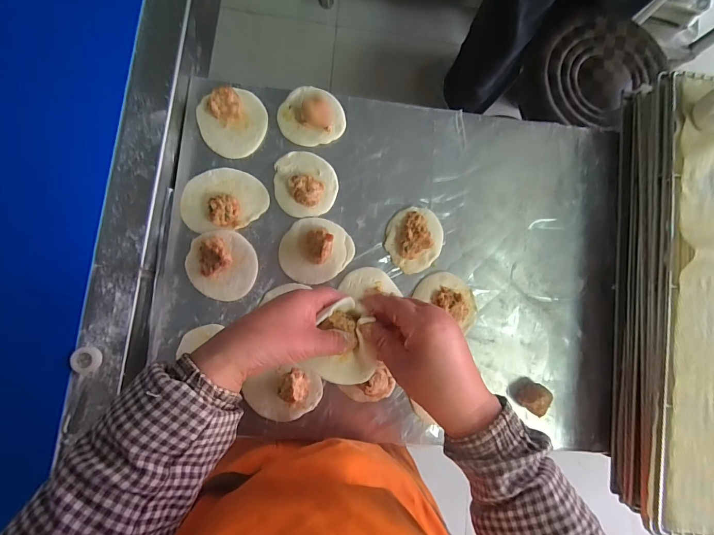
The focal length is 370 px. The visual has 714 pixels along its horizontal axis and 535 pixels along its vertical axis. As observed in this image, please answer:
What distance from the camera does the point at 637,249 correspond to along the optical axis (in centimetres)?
52.7

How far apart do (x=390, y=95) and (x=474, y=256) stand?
106.8 cm

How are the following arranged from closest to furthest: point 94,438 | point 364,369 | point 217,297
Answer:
point 94,438
point 364,369
point 217,297

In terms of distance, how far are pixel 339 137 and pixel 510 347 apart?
395 mm

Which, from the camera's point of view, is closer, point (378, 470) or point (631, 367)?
point (378, 470)

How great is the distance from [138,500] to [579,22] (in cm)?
101.6

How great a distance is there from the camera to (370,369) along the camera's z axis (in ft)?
1.13

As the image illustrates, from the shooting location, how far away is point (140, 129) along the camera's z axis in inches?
18.27

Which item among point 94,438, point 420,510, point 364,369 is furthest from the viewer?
point 420,510

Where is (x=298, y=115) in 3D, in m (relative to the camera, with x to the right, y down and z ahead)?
(-0.082, -0.216, 0.521)

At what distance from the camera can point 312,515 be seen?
0.26 meters

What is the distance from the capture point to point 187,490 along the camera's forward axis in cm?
26.0

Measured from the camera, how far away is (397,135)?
21.61 inches

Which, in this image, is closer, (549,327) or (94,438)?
(94,438)

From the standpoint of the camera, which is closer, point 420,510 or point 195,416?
point 195,416

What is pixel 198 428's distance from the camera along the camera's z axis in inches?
9.96

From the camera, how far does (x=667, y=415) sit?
1.468 ft

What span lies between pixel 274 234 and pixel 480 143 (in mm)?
334

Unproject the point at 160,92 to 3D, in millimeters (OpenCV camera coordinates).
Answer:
(-257, -230, 482)

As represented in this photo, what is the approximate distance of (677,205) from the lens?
0.48m

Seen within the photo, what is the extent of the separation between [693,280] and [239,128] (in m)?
0.63

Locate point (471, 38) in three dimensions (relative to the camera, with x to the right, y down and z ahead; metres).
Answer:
(0.327, -0.652, 1.047)

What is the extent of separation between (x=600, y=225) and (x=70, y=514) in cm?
67.3
